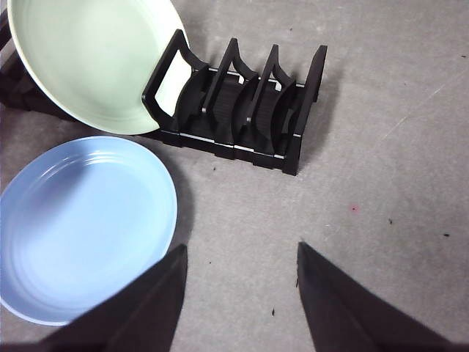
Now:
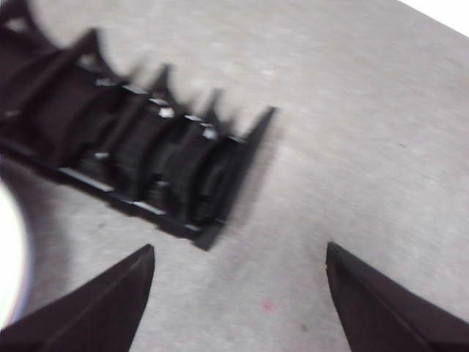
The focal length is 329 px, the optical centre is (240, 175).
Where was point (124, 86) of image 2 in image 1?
[208, 68]
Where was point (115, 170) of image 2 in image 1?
[215, 124]
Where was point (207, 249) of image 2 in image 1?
[295, 174]
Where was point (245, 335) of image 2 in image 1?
[338, 230]
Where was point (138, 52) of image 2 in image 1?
[212, 44]
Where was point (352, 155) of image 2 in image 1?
[413, 77]
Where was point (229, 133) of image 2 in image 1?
[294, 82]
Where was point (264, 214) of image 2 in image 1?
[338, 140]
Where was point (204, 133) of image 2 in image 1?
[275, 88]
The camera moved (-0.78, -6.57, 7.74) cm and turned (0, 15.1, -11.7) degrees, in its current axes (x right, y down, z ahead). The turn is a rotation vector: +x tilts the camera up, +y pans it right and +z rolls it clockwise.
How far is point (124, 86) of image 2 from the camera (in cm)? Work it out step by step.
Match in image 1: (208, 68)
Lens distortion: small
Corrected for the turn = (208, 68) rotated by (0, -15.1, 11.7) degrees = (141, 49)
Disparity in y = 49 - 86 = -37 px
Pixels from centre = 49 - 175 = -126 px
Depth = (focal length * move down - pixels from centre * move ahead) / disparity = (329 * (-6.57) - (-126) * 7.74) / (-37) = (-2161.53 - (-975.24)) / (-37) = -1186.29 / (-37) = 32.1 cm
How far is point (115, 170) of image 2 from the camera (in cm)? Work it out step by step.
Match in image 1: (215, 124)
Lens distortion: small
Corrected for the turn = (215, 124) rotated by (0, -15.1, 11.7) degrees = (136, 108)
Disparity in y = 108 - 170 = -62 px
Pixels from centre = 108 - 175 = -67 px
Depth = (focal length * move down - pixels from centre * move ahead) / disparity = (329 * (-6.57) - (-67) * 7.74) / (-62) = (-2161.53 - (-518.58)) / (-62) = -1642.95 / (-62) = 26.5 cm
